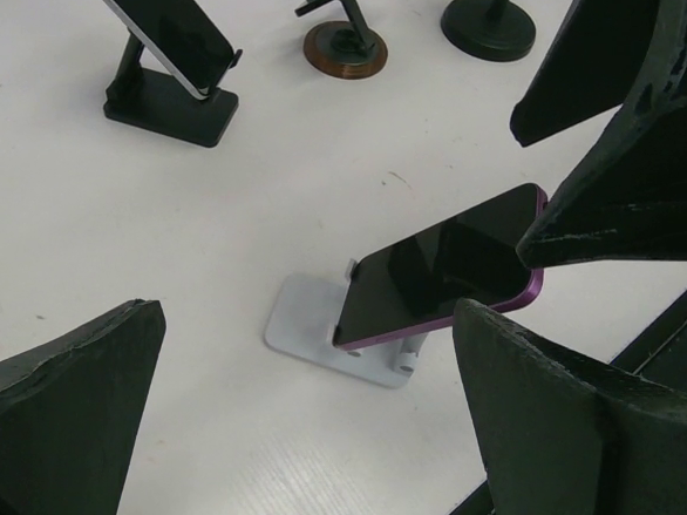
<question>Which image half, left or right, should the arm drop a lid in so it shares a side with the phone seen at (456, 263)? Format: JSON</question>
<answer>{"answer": "right"}</answer>
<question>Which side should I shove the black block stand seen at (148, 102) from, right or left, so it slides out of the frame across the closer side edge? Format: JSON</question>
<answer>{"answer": "right"}</answer>
